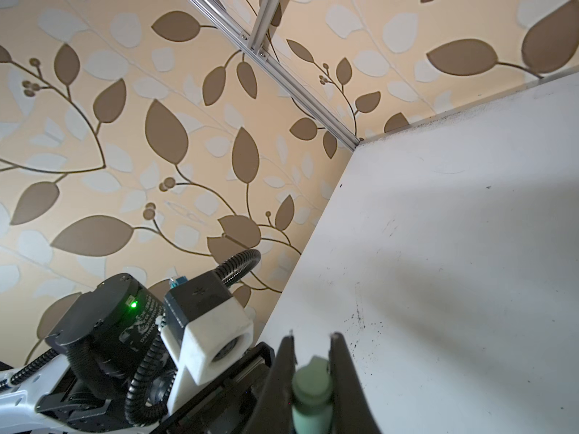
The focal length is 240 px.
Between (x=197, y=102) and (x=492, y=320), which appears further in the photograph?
(x=197, y=102)

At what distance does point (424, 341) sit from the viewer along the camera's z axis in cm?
31.4

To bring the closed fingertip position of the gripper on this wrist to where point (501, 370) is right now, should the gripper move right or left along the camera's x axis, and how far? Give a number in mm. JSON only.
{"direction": "right", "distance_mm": 210}

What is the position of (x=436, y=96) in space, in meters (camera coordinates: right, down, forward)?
(0.325, -0.248, 0.506)

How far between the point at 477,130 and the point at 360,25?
0.991 feet

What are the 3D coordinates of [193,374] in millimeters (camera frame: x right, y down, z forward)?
(-52, 82, 141)

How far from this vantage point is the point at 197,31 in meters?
0.688

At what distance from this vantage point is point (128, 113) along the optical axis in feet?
2.126

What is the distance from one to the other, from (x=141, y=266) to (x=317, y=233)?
490mm

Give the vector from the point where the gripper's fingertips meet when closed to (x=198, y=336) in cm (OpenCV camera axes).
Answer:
(-5.6, 1.0, 3.8)

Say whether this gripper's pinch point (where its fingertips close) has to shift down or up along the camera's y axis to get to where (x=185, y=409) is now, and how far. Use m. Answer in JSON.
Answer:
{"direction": "down", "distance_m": 0.067}

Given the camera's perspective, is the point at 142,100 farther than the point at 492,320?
Yes

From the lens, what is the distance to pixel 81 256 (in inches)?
25.25

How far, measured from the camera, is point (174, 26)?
0.668 meters

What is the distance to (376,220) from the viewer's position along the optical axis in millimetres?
519

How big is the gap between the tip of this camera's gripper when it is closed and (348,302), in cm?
40.4

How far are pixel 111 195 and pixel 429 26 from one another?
2.565ft

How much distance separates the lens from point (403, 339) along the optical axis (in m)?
0.340

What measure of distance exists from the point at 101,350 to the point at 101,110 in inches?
24.69

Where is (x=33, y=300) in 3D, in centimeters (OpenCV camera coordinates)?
(-59.3, 18.1, 61.8)

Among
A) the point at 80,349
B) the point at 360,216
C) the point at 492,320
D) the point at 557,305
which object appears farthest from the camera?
the point at 360,216

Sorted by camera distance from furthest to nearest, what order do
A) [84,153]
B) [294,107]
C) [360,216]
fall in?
[294,107]
[84,153]
[360,216]

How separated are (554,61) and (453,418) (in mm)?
487

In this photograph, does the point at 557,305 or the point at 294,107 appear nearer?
the point at 557,305

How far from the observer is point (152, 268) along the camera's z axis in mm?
697

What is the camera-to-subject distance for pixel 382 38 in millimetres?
479

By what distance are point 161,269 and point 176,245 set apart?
0.072 meters
